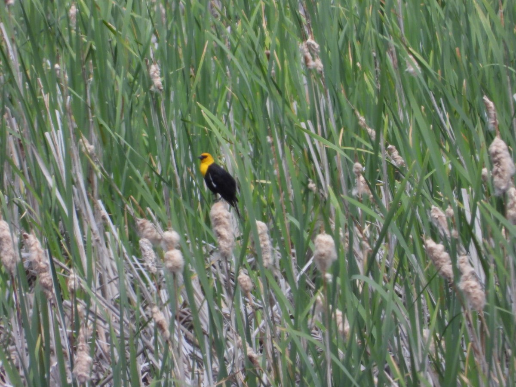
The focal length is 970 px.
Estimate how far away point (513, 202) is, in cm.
226.2
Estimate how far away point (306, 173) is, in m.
3.369
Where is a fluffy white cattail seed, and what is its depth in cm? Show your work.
Location: (39, 264)
Edges: (28, 234), (51, 299)
Span in pixels = √((51 - 28)² + (299 - 234)²) = 69 px
Physical span ≈ 16.5 cm
Distance from the camera = focal length · physical span / span in pixels = 970 · 16.5 / 69 = 232.0 cm
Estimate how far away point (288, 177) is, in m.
2.924
